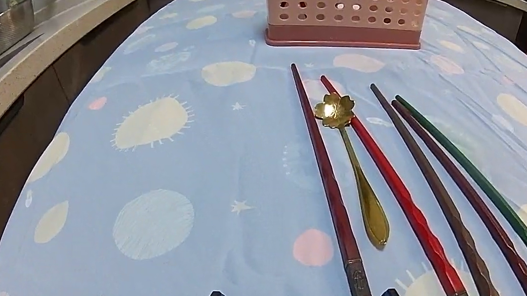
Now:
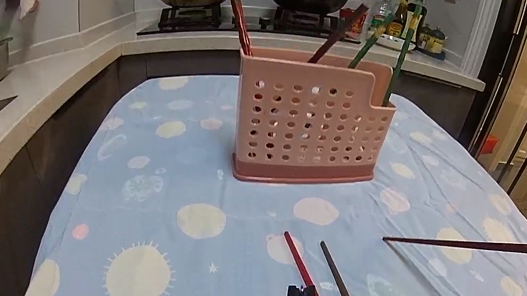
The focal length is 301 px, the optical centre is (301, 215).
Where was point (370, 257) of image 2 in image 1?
[425, 101]
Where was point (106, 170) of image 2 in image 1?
[132, 58]
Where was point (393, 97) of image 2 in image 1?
[435, 1]
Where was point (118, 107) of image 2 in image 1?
[148, 21]
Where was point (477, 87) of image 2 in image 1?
[523, 7]
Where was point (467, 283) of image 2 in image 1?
out of view
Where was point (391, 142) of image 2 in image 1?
[436, 27]
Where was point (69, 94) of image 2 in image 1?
[97, 22]
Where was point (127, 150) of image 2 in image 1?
[155, 42]
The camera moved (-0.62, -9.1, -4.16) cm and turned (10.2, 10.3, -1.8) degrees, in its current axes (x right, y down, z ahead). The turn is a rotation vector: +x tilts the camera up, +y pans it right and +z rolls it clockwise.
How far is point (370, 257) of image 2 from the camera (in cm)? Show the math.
Same point in image 1: (425, 101)
Lens distortion: too large to triangulate
Depth by eye ≈ 29.0 cm
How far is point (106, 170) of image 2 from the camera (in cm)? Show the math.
Same point in image 1: (132, 58)
Lens distortion: too large to triangulate
Depth by eye ≈ 31.5 cm
